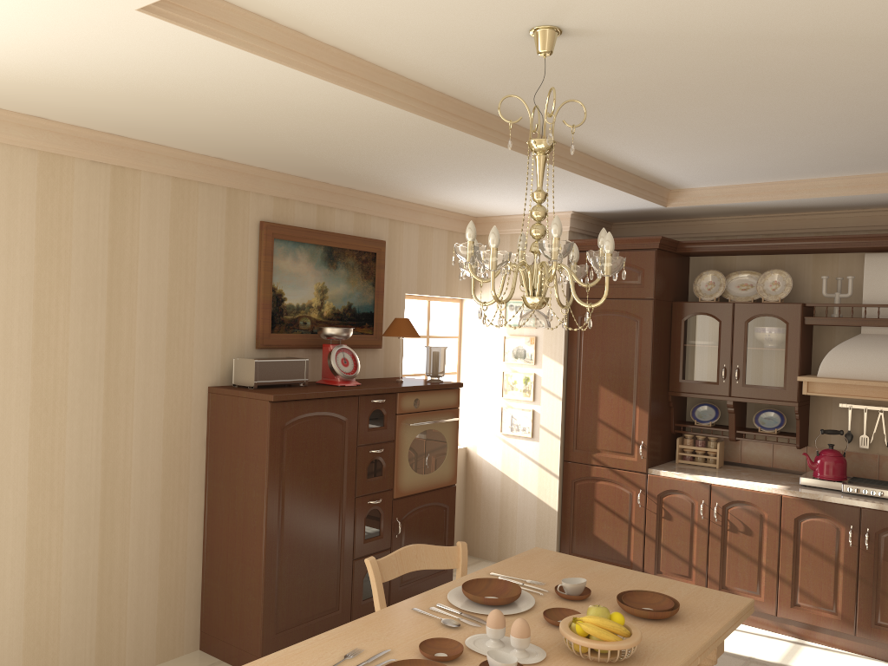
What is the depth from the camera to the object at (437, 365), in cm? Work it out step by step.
Edge pixels: (436, 346), (433, 380)
Real span across the line of sight ≈ 21.1 cm
Span in pixels = sqrt((436 - 433)^2 + (380 - 346)^2) = 34 px
Focal length ≈ 770 px
Distance from the camera = focal length * real span / span in pixels = 770 * 21.1 / 34 = 477.9 cm
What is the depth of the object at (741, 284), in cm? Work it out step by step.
Edge pixels: (722, 295), (758, 295)
Real span across the line of sight ≈ 23.9 cm
Span in pixels = 758 - 722 = 36 px
Distance from the camera = focal length * real span / span in pixels = 770 * 23.9 / 36 = 511.2 cm
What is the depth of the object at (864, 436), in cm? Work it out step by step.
Edge pixels: (865, 406), (865, 449)
Real span across the line of sight ≈ 25.6 cm
Span in pixels = 449 - 406 = 43 px
Distance from the camera = focal length * real span / span in pixels = 770 * 25.6 / 43 = 458.4 cm
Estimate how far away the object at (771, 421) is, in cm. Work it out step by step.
Edge pixels: (753, 420), (786, 420)
Real span across the line of sight ≈ 21.0 cm
Span in pixels = 786 - 753 = 33 px
Distance from the camera = focal length * real span / span in pixels = 770 * 21.0 / 33 = 490.0 cm
